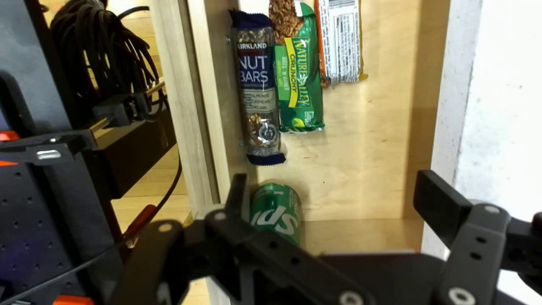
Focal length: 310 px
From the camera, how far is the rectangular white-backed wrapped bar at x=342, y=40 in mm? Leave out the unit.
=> 279
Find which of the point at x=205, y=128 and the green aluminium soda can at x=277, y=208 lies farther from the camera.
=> green aluminium soda can at x=277, y=208
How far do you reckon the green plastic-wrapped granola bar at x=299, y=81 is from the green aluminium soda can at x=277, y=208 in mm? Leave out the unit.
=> 128
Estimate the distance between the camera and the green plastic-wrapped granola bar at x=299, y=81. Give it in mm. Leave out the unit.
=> 289
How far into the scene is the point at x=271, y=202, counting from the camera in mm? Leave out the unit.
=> 325
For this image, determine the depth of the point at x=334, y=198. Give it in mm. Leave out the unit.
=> 373
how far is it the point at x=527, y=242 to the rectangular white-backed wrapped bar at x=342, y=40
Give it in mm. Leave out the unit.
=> 218
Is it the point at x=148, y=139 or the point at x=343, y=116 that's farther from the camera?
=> point at x=148, y=139
